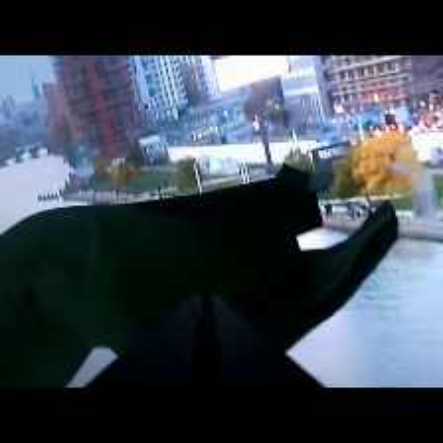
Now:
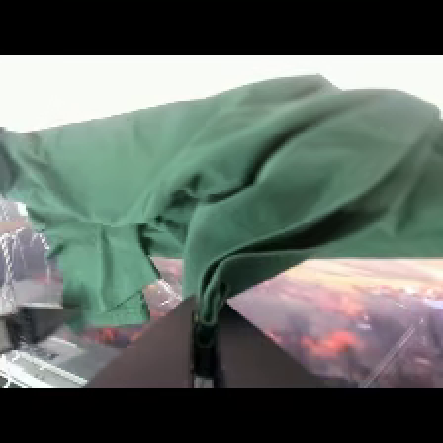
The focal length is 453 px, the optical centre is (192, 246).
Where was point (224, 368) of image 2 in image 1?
on the gripper
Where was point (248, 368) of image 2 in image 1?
on the gripper
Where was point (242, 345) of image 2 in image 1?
on the gripper
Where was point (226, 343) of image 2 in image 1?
on the gripper
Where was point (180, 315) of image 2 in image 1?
on the gripper
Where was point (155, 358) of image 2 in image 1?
on the gripper
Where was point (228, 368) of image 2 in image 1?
on the gripper
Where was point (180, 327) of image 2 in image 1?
on the gripper
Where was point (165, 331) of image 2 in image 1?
on the gripper
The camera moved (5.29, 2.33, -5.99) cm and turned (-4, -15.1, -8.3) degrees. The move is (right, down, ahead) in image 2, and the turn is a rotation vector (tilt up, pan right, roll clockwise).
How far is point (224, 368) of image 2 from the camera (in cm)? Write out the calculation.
In image 1: it moves with the camera, so can't triangulate
Estimated depth ~ 10.9 cm
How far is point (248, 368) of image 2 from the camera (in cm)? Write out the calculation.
In image 1: it moves with the camera, so can't triangulate
Estimated depth ~ 10.5 cm
